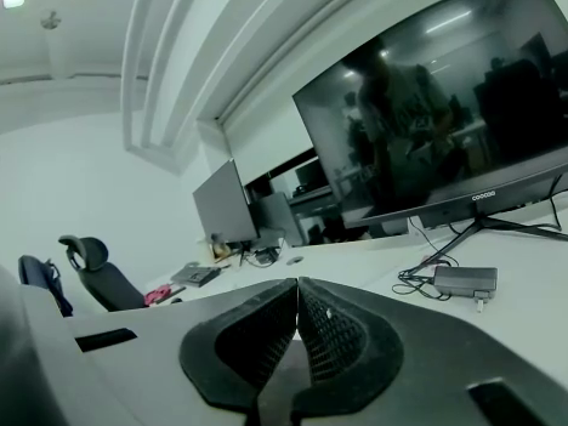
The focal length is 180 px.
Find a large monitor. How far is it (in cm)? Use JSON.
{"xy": [220, 199], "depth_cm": 88.0}
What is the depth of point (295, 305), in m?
0.095
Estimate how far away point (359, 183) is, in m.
0.390
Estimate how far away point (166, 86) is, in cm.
105.6
